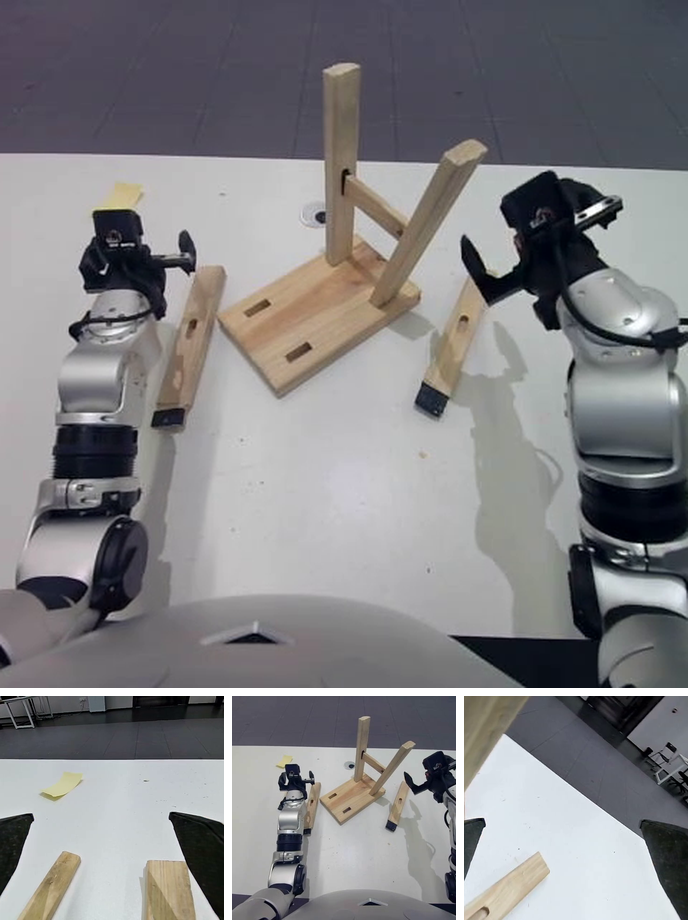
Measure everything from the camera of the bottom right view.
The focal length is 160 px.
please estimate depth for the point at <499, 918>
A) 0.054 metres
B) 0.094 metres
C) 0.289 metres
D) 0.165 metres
D
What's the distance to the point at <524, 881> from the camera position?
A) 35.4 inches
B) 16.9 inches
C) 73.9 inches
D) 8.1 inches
D
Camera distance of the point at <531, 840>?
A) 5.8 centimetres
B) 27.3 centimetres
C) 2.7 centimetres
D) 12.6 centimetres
B
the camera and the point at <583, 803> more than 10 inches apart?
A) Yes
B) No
A
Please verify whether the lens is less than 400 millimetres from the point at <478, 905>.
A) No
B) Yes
B
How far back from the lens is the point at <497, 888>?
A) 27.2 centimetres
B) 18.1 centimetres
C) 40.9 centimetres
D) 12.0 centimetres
B
